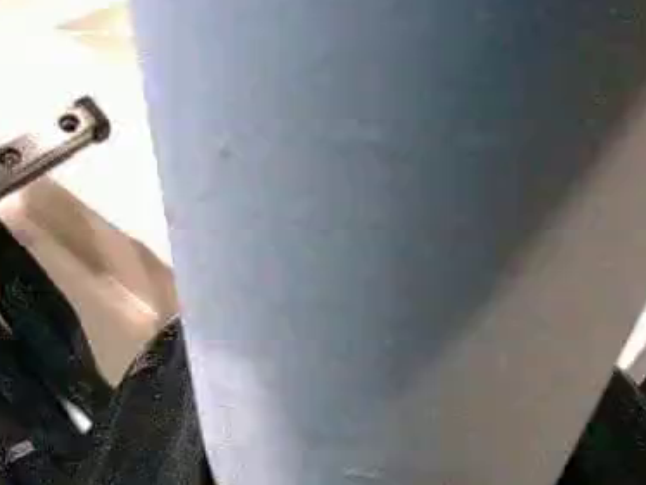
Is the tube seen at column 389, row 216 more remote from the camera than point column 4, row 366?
no
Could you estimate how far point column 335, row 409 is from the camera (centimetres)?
5.8
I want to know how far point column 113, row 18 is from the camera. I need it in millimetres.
472
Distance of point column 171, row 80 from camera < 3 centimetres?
no
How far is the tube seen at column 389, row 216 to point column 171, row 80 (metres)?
0.018
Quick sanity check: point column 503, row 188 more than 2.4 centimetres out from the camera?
yes
